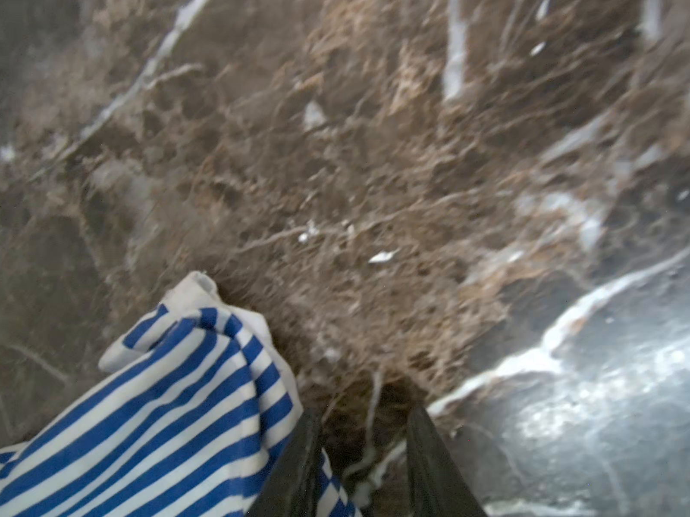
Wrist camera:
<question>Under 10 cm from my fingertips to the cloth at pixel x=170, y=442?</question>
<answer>yep</answer>
